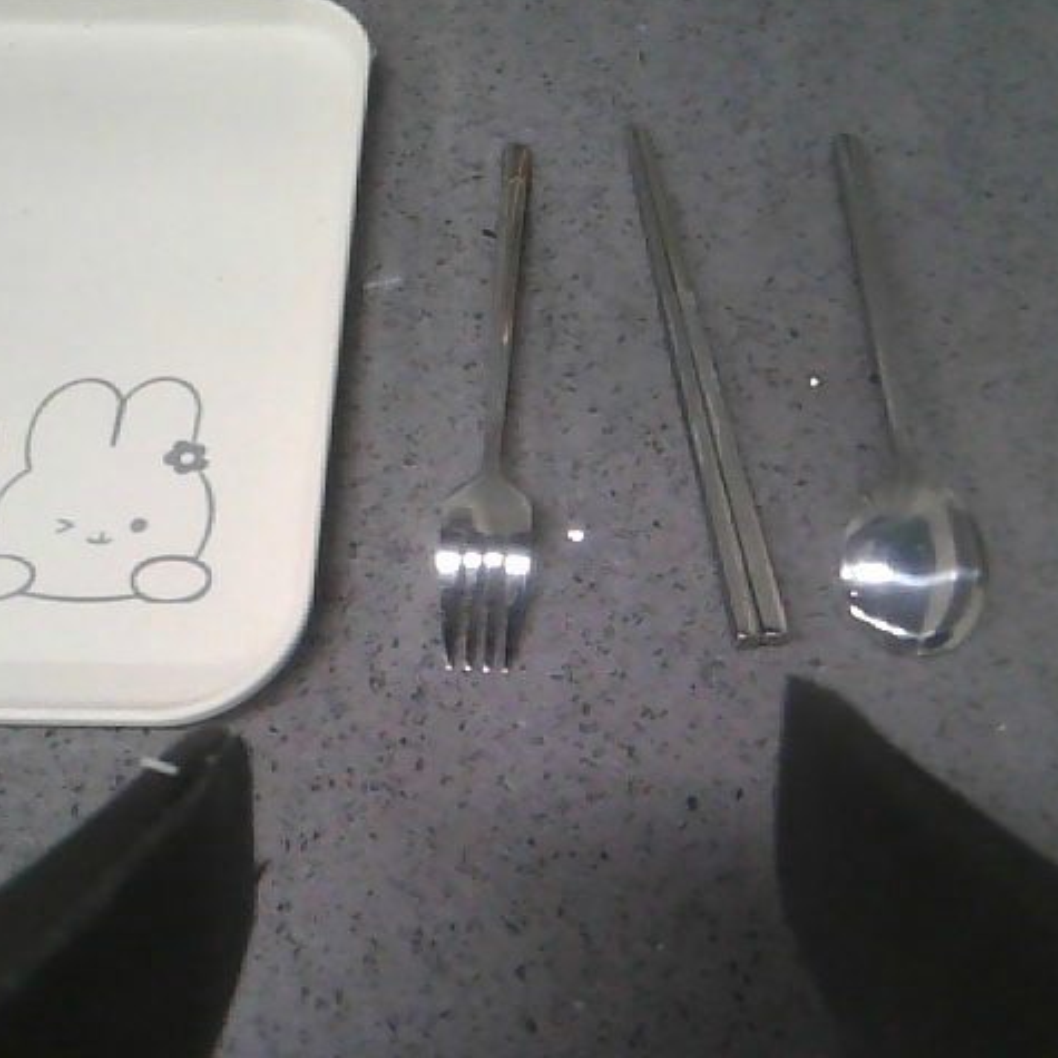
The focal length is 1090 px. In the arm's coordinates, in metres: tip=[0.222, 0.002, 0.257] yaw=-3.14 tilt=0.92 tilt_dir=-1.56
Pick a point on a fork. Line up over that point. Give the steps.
Fork: at (486, 517)
Where the gripper would land: (534, 1001)
Offset right in the picture ≈ -0.011 m
Offset up in the picture ≈ 0.119 m
Picture right, in the arm's axes = (cos(yaw), sin(yaw)) = (cos(-3.14), sin(-3.14)) = (-1.000, -0.002)
Picture up, in the arm's axes = (-sin(yaw), cos(yaw)) = (0.002, -1.000)
Move = offset right × picture right + offset up × picture up = -0.011 × (-1.000, -0.002) + 0.119 × (0.002, -1.000) = (0.011, -0.119) m
New position = tip + move = (0.222, 0.002) + (0.011, -0.119) = (0.233, -0.117) m
Distance to move = √(0.011² + (-0.119)²) = 0.120 m
Already lined up (within 0.02 m)? 0.120 ≥ 0.02, so no
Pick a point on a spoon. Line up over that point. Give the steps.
Spoon: at (912, 562)
Where the gripper would land: (534, 1001)
Offset right in the picture ≈ 0.102 m
Offset up in the picture ≈ 0.105 m
Picture right, in the arm's axes = (cos(yaw), sin(yaw)) = (cos(-3.14), sin(-3.14)) = (-1.000, -0.002)
Picture up, in the arm's axes = (-sin(yaw), cos(yaw)) = (0.002, -1.000)
Move = offset right × picture right + offset up × picture up = 0.102 × (-1.000, -0.002) + 0.105 × (0.002, -1.000) = (-0.102, -0.105) m
New position = tip + move = (0.222, 0.002) + (-0.102, -0.105) = (0.120, -0.103) m
Distance to move = √((-0.102)² + (-0.105)²) = 0.146 m
Already lined up (within 0.02 m)? 0.146 ≥ 0.02, so no
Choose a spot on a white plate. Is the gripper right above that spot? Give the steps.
White plate: at (74, 201)
Where the gripper would land: (534, 1001)
Offset right in the picture ≈ -0.143 m
Offset up in the picture ≈ 0.235 m
Picture right, in the arm's axes = (cos(yaw), sin(yaw)) = (cos(-3.14), sin(-3.14)) = (-1.000, -0.002)
Picture up, in the arm's axes = (-sin(yaw), cos(yaw)) = (0.002, -1.000)
Move = offset right × picture right + offset up × picture up = -0.143 × (-1.000, -0.002) + 0.235 × (0.002, -1.000) = (0.143, -0.235) m
New position = tip + move = (0.222, 0.002) + (0.143, -0.235) = (0.365, -0.233) m
Distance to move = √(0.143² + (-0.235)²) = 0.275 m
Lined up (within 0.02 m)? 0.275 ≥ 0.02, so no
